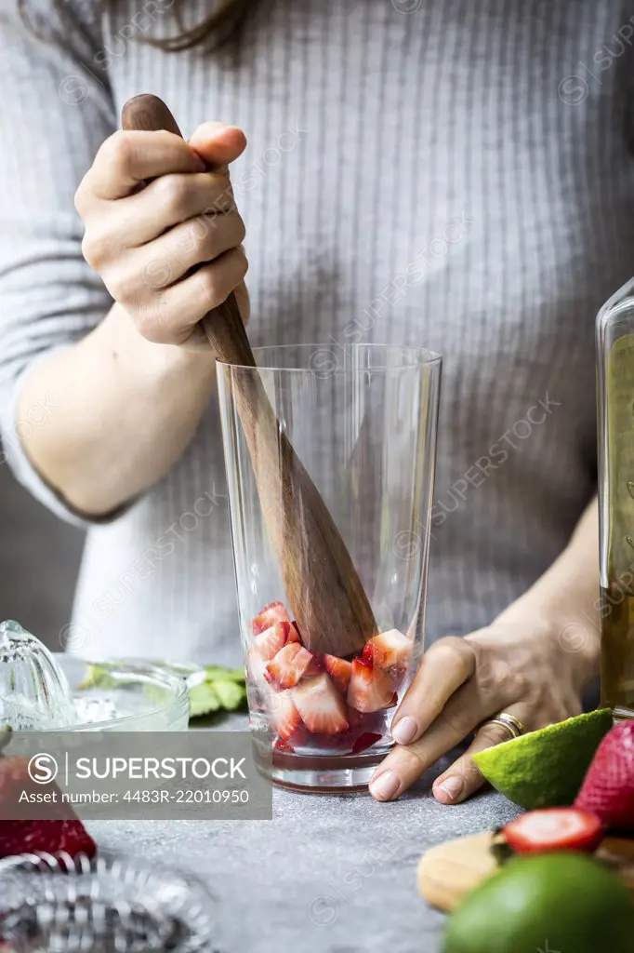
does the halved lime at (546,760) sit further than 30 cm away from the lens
Yes
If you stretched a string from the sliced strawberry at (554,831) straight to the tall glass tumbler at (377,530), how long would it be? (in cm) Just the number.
14.4
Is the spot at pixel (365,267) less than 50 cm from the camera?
No
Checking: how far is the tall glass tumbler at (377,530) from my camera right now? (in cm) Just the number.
63.4
